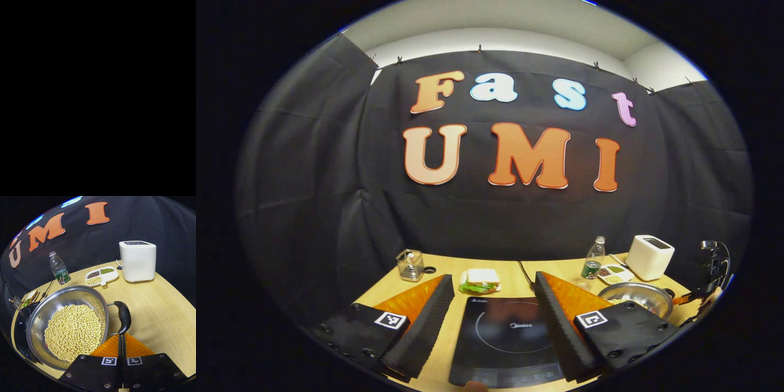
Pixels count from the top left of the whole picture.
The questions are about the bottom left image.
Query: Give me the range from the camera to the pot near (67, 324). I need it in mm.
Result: 233
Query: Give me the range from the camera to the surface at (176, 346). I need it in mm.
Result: 94
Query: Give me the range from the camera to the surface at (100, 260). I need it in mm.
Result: 608
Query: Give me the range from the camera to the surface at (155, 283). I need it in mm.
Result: 263
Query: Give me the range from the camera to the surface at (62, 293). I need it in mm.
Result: 285
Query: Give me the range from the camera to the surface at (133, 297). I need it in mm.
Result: 248
